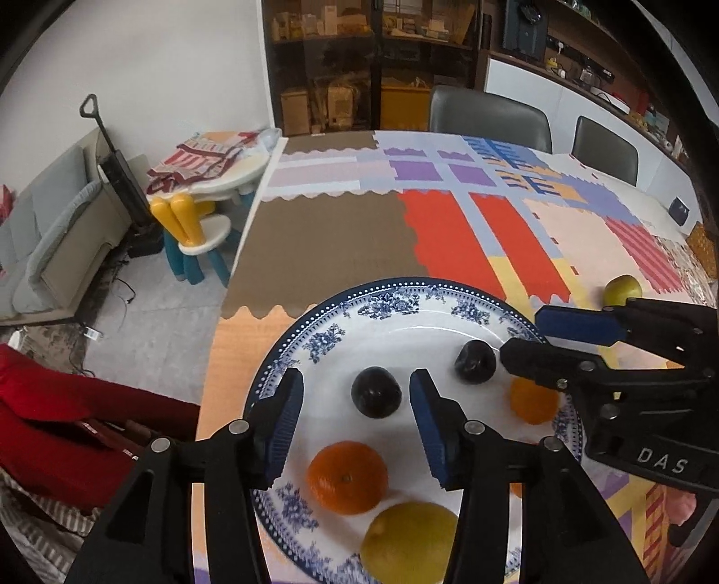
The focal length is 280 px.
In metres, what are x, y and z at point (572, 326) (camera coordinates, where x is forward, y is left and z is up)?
(0.122, -0.123, -0.012)

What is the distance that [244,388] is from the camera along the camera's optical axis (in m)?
0.167

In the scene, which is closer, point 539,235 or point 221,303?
point 539,235

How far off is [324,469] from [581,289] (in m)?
0.290

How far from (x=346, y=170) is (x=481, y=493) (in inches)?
15.15

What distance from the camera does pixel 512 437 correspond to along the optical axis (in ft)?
0.462

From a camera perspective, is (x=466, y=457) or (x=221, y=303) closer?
(x=466, y=457)

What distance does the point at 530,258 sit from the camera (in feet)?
0.805

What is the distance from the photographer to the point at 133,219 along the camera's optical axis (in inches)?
51.03

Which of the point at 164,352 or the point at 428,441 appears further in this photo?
the point at 164,352

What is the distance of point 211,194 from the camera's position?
2.968 feet

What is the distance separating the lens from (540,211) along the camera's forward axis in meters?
0.306

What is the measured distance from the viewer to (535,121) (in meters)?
0.485

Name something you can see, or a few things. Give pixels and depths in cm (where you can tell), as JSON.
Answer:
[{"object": "red garment", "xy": [52, 393]}, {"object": "blue-and-white plate", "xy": [390, 309], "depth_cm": 19.5}, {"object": "green apple", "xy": [623, 290]}, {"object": "yellow lemon", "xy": [409, 541], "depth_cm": 8.1}]

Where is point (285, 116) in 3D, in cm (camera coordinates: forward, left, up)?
(96.1, 30.5, 81.9)

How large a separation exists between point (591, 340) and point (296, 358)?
180 mm

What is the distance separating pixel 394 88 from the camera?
0.851 metres

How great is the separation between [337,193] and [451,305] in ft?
0.660
